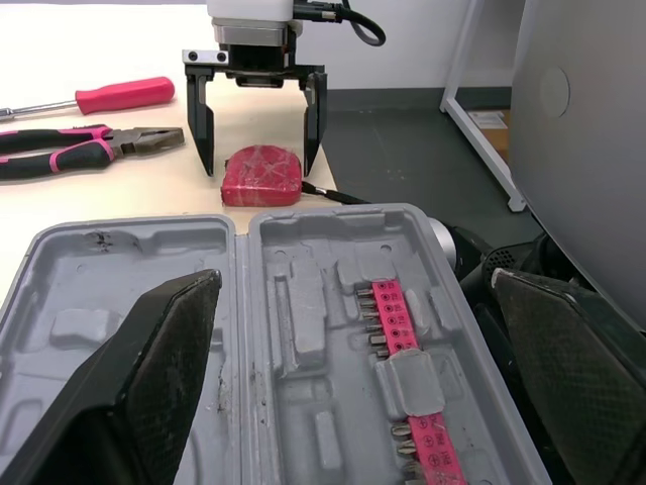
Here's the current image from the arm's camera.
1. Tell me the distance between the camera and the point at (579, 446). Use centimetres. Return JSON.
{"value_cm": 6.9}
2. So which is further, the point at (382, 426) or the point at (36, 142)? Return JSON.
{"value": "point at (36, 142)"}
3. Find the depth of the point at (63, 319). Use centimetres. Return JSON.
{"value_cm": 20.2}
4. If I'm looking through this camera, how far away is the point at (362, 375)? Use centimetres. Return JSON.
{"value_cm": 20.4}
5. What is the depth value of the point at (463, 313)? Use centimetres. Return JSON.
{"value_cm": 22.4}
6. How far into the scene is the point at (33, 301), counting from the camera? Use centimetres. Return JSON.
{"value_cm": 21.6}
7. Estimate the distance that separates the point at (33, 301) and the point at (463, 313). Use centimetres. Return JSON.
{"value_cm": 24.0}
